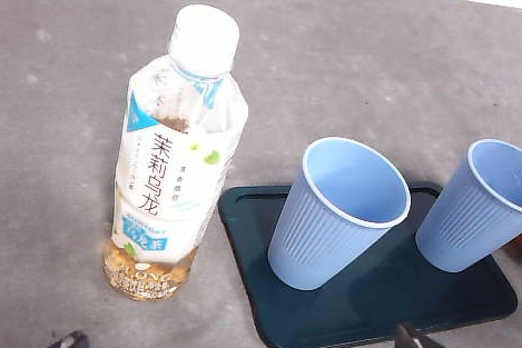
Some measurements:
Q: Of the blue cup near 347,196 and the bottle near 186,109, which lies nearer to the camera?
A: the bottle
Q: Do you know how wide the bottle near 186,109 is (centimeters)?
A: 5.9 cm
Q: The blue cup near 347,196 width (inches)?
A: 2.9 in
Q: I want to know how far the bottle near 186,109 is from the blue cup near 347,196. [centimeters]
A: 19.7 cm
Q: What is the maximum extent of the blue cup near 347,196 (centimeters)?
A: 11.7 cm
